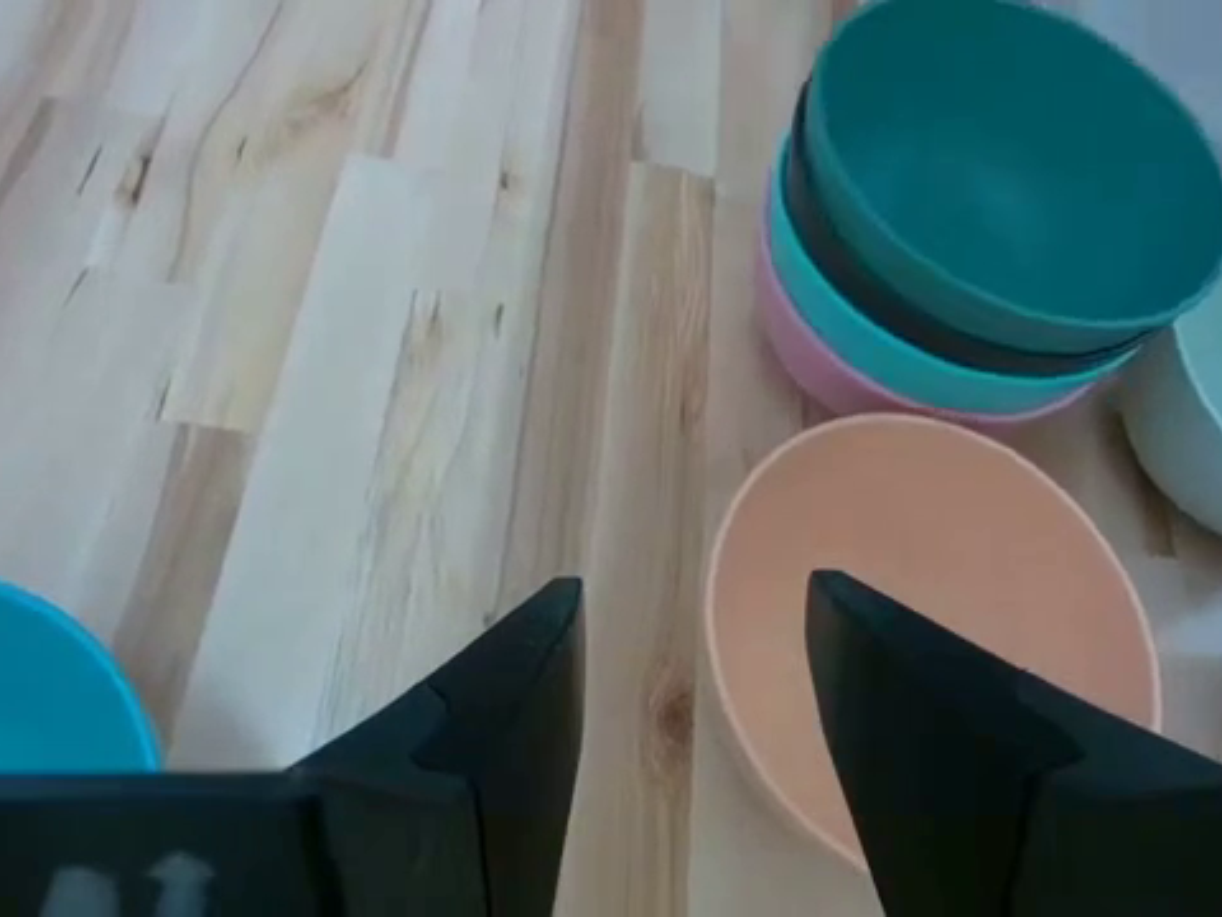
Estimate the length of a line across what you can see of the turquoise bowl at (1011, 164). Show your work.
Actual size ~ 15.1 cm
Edge pixels: (830, 46), (1195, 301)
Size in pixels = sqrt((1195 - 830)**2 + (301 - 46)**2) = 445 px
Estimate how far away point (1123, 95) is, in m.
0.314
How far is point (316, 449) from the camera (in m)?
0.317
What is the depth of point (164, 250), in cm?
34.0
